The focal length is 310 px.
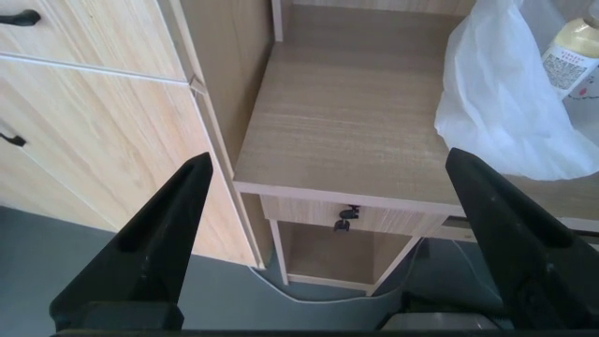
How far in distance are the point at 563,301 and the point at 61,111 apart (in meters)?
0.595

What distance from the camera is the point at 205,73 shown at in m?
0.374

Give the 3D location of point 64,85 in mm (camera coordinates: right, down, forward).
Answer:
(-319, -121, 414)

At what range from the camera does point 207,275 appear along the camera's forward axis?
3.443 ft

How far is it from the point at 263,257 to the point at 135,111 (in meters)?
0.635

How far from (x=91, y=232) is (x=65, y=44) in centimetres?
102.0

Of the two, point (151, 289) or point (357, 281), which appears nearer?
point (151, 289)

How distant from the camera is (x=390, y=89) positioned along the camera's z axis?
1.701ft

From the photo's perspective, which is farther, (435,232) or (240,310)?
(240,310)

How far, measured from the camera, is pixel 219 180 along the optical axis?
0.540 meters

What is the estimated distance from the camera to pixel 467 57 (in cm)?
42.7

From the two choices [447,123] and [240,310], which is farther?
[240,310]

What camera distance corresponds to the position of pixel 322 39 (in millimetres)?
592

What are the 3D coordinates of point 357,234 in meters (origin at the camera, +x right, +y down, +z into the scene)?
(0.178, 0.185, 0.968)

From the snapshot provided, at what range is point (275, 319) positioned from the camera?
97.5cm

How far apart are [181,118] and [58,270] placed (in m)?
1.032

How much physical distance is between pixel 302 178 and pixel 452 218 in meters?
0.252

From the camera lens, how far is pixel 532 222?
0.092 m

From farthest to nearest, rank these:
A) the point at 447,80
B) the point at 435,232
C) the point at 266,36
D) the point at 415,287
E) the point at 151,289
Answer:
the point at 415,287 → the point at 266,36 → the point at 435,232 → the point at 447,80 → the point at 151,289

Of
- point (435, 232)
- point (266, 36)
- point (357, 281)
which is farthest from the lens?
point (357, 281)

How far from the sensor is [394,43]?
1.939 ft

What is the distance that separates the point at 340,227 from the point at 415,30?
0.431 m

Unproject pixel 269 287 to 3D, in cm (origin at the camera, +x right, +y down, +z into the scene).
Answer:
(-10.4, 37.2, 102.5)
